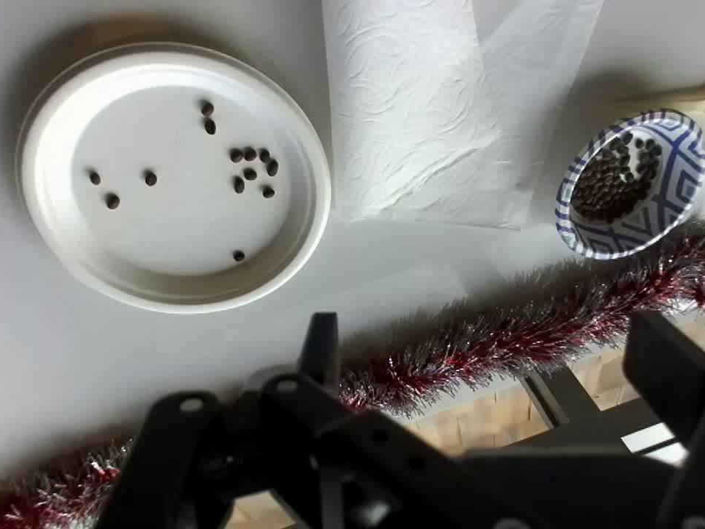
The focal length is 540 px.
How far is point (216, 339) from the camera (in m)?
0.523
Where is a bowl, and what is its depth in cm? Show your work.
Position in the image: (684, 158)
Endpoints: (561, 239), (701, 131)
Size in pixels = sqrt((701 - 561)^2 + (239 - 131)^2) = 177 px
True size ≈ 15.0 cm
Distance from the camera = focal length * true size / size in pixels = 540 * 15.0 / 177 = 45.8 cm
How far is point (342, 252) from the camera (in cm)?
50.0
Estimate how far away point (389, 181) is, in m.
0.455
